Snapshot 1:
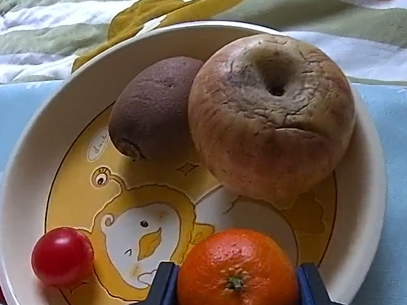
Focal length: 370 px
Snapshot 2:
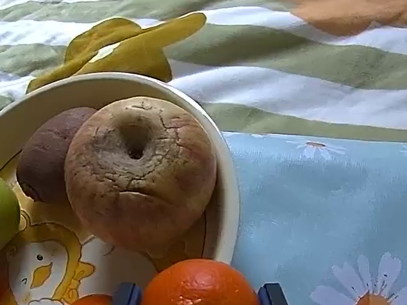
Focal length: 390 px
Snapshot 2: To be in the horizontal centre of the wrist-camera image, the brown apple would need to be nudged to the right.
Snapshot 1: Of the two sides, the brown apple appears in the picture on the right.
